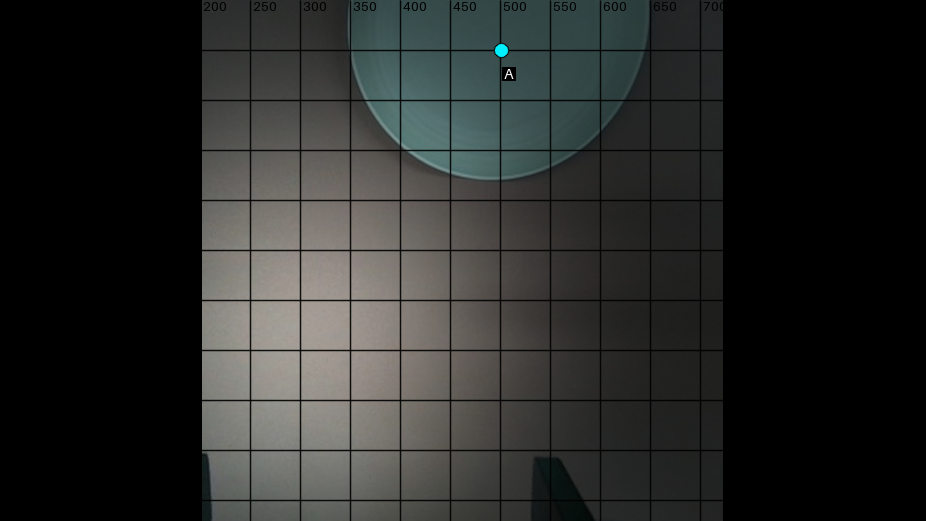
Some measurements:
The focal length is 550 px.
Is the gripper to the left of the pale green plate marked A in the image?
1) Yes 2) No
1
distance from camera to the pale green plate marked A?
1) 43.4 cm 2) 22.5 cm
1
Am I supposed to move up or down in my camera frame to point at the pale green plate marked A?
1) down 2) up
2
